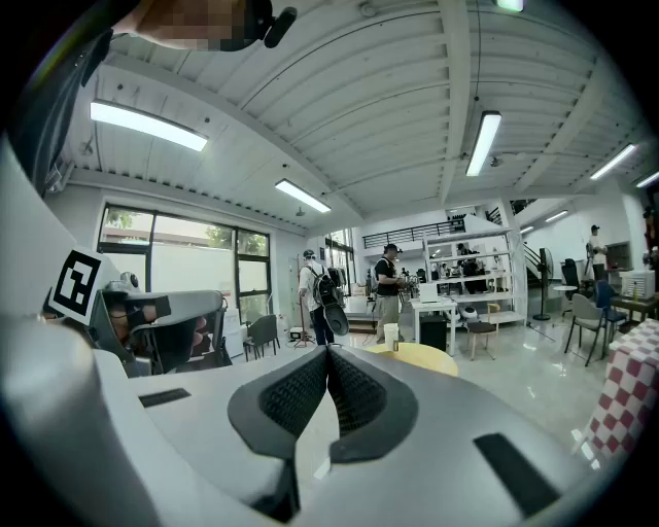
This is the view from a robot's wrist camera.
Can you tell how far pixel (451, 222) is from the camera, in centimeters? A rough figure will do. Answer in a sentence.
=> Measured from the camera, pixel (451, 222) is 716 cm away.
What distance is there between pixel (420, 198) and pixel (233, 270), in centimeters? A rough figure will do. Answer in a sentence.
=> From pixel (420, 198) to pixel (233, 270) it is 454 cm.
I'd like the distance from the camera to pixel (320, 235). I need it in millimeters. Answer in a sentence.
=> Relative to the camera, pixel (320, 235) sits at a depth of 4603 mm.
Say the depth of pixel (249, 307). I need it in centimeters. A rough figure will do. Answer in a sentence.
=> Pixel (249, 307) sits 335 cm from the camera.
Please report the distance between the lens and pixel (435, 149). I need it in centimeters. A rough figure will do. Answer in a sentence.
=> The estimated depth of pixel (435, 149) from the camera is 165 cm.
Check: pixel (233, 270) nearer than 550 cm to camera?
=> Yep.
